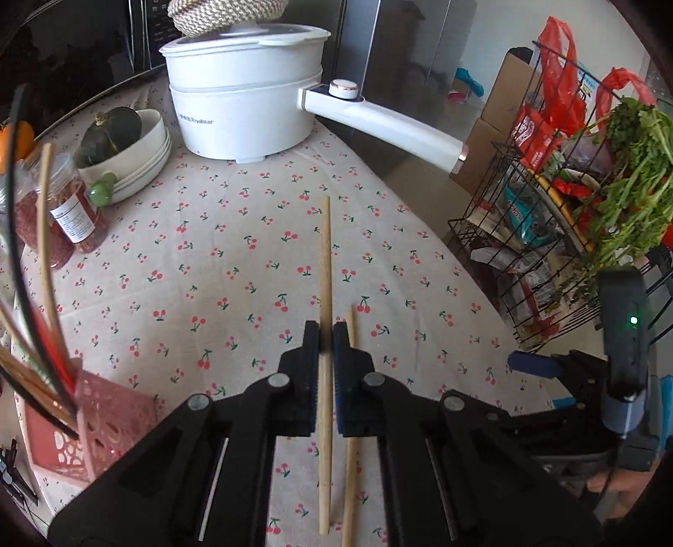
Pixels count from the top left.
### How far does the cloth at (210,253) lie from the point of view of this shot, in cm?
Approximately 24.8cm

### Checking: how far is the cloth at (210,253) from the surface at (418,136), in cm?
Approximately 25.2cm

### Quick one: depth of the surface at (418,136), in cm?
Approximately 24.3cm

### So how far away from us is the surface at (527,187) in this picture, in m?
Approximately 0.268m

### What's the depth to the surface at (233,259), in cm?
Approximately 24.8cm

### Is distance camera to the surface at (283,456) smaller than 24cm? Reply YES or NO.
YES

